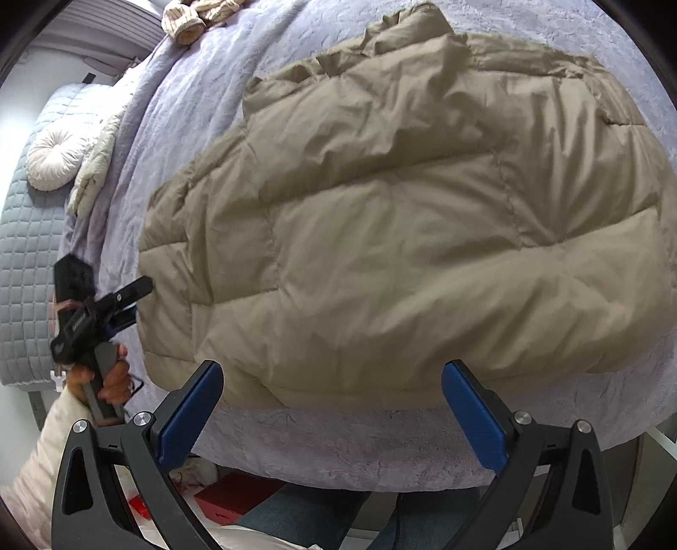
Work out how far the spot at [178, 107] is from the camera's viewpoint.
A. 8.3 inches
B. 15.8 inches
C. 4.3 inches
B
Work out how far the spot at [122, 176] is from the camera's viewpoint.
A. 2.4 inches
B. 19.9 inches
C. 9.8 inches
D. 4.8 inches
B
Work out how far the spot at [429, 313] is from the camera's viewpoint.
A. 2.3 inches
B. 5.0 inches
B
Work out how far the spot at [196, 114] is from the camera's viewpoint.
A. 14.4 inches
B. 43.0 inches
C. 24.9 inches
A
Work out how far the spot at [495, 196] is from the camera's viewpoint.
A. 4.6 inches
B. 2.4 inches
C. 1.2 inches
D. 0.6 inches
A
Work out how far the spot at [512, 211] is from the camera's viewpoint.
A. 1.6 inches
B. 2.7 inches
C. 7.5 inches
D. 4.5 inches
D
